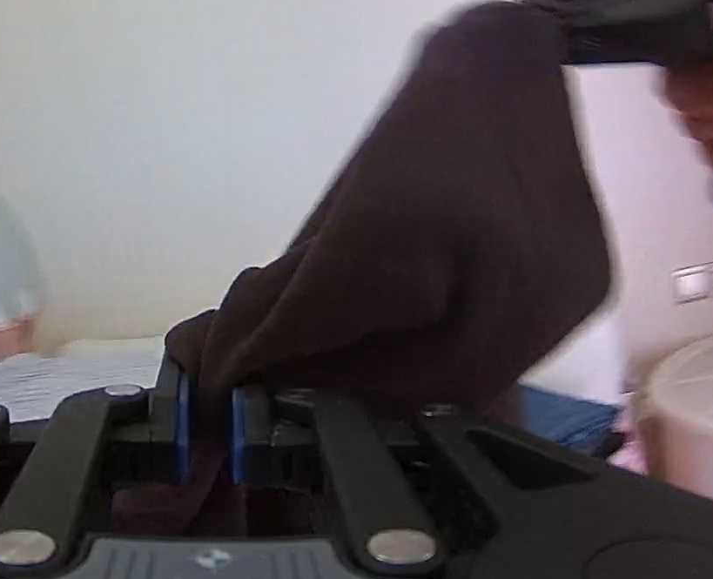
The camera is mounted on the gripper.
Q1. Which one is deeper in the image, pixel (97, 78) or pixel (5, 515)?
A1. Pixel (97, 78).

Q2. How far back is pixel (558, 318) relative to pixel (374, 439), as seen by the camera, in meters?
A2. 0.08 meters.

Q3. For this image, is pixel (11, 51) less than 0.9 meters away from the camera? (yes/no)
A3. No.

